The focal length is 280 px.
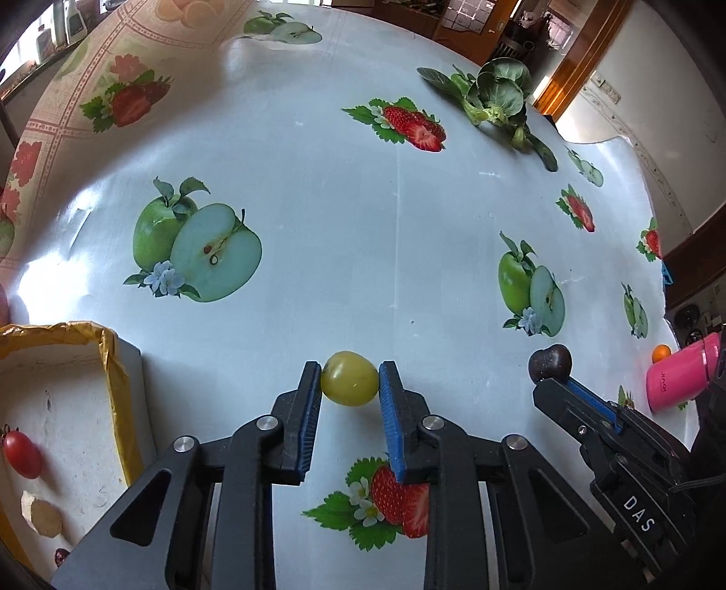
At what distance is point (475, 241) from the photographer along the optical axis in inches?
7.34

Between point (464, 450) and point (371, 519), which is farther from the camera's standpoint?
point (371, 519)

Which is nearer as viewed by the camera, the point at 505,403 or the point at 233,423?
the point at 233,423

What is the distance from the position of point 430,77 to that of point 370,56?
0.236ft

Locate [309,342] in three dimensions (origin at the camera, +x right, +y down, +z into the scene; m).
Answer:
(-0.021, 0.024, 0.146)

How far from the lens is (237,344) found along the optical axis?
13.8 centimetres

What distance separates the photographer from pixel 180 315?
13.5 cm

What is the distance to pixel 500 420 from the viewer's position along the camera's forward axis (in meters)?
0.151

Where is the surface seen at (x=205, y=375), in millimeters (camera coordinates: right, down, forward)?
(-75, 40, 128)

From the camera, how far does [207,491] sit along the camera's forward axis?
0.200ft

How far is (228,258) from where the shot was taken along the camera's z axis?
0.149 metres

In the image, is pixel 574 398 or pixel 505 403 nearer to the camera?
pixel 574 398

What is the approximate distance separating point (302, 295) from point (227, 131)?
5.30 inches

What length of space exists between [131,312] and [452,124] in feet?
1.000

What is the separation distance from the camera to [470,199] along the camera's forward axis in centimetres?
19.6

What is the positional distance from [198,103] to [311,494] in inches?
11.04

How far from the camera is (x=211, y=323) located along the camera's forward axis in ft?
0.453

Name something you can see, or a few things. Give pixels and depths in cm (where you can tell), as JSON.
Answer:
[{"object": "green grape", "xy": [348, 377], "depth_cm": 11.2}, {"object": "pink cup", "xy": [683, 379]}, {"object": "banana slice", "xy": [42, 517]}, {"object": "cherry tomato", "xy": [20, 454]}, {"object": "leafy green vegetable", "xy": [495, 97], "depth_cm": 23.7}, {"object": "small orange fruit", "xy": [661, 352]}]
